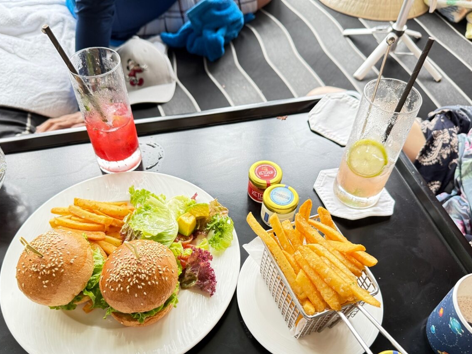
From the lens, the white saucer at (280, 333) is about 0.523 metres away.
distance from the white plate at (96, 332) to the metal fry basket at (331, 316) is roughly 0.250 metres
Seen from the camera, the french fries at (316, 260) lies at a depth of 0.465 metres.
